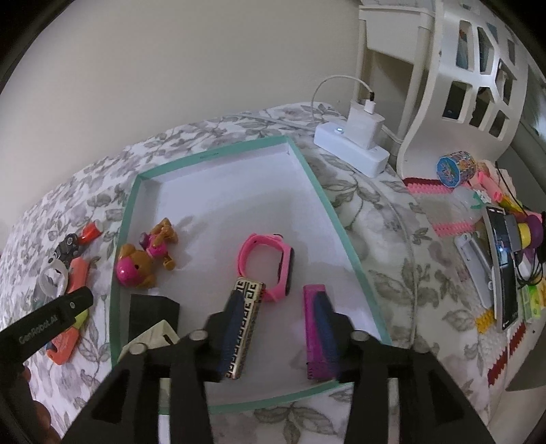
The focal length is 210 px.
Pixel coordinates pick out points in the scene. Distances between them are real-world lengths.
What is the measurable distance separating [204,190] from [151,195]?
88 millimetres

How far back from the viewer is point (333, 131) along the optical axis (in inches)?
11.00

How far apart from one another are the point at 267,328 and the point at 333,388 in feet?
0.242

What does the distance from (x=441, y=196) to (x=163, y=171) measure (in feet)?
1.429

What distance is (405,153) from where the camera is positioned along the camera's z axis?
0.253m

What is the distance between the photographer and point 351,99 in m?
0.428

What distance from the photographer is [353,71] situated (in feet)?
1.197

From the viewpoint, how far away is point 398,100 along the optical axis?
43.6 centimetres

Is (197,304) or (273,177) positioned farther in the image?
(273,177)

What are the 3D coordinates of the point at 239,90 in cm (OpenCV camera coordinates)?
(-8.2, -32.9, 37.0)

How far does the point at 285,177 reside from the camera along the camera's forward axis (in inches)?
10.28

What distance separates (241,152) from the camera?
27.6 cm

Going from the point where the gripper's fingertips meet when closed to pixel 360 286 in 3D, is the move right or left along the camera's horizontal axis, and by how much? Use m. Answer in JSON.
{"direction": "right", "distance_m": 0.072}

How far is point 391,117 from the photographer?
1.576ft

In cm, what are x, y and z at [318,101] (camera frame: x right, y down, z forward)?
(10.2, -34.0, 42.6)

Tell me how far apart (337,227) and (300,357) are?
0.120 meters

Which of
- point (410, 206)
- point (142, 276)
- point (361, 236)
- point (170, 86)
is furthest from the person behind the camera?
point (170, 86)

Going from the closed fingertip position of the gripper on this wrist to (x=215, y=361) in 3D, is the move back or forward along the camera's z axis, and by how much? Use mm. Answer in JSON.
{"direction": "back", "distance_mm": 61}

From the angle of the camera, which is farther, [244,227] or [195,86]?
[195,86]

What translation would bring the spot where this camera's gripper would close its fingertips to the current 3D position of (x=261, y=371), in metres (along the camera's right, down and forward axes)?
(-0.013, 0.069, 0.016)

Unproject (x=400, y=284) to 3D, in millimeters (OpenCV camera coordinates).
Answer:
(123, 44, 181)

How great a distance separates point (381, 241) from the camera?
20.8 centimetres

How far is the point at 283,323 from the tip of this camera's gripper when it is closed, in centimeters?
5.0

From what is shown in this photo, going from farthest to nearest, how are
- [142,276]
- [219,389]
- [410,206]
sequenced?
1. [410,206]
2. [142,276]
3. [219,389]

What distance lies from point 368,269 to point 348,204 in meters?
0.087

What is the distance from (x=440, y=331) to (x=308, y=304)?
0.145 metres

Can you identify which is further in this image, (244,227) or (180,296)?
(244,227)
